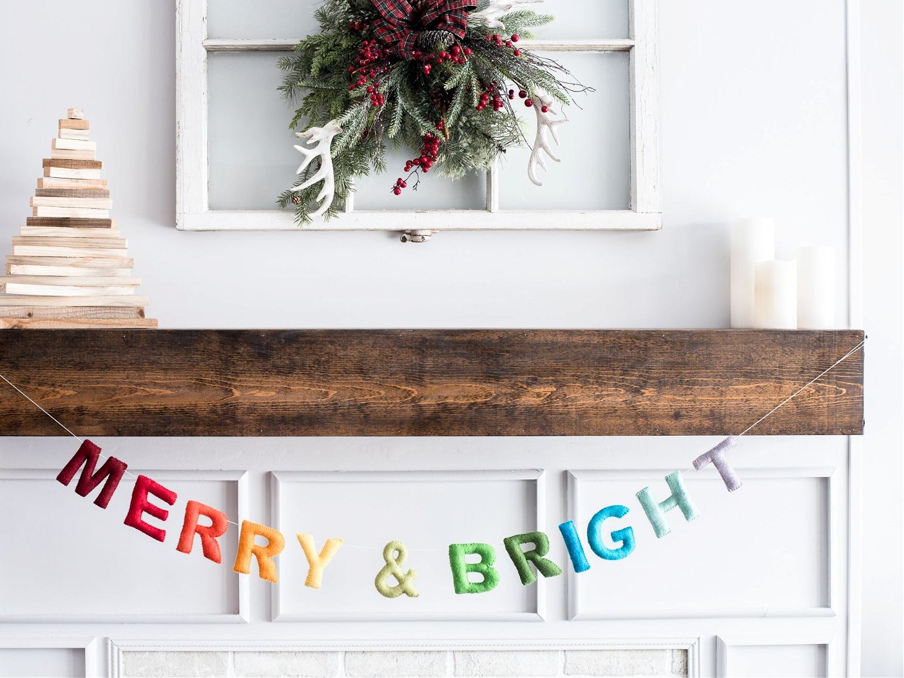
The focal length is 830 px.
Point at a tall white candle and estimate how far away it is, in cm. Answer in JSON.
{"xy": [747, 261], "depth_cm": 160.6}
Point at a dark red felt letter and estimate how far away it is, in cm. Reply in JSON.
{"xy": [93, 476], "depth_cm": 142.8}
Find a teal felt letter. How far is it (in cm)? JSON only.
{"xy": [667, 504], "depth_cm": 140.1}
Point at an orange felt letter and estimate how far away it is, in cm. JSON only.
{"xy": [203, 530], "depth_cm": 139.1}
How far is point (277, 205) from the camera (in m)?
1.650
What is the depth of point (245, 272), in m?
1.672
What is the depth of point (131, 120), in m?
1.664
